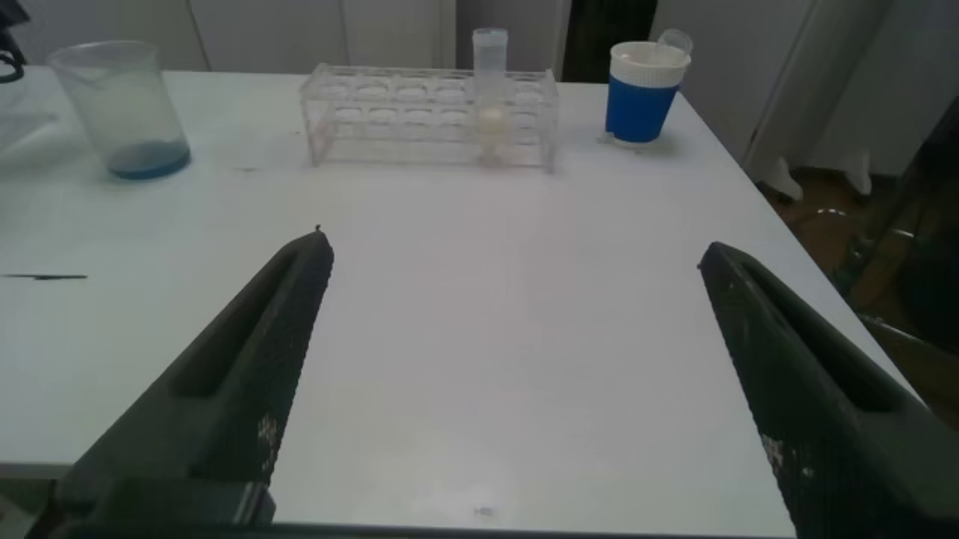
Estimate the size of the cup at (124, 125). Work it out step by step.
Physical size ≈ 12.0 cm
Edge pixels: (98, 44), (142, 179)
Apparent size = √((142 − 98)² + (179 − 44)²) = 142 px
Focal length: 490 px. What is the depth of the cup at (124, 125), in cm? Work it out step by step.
Distance = focal length × physical size ÷ apparent size = 490 × 12.0 ÷ 142 = 41.4 cm
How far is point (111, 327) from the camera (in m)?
0.32
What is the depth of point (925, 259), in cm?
126.3
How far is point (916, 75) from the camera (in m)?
1.60
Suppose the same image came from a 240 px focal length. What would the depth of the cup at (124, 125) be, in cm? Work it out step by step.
Distance = focal length × physical size ÷ apparent size = 240 × 12.0 ÷ 142 = 20.3 cm
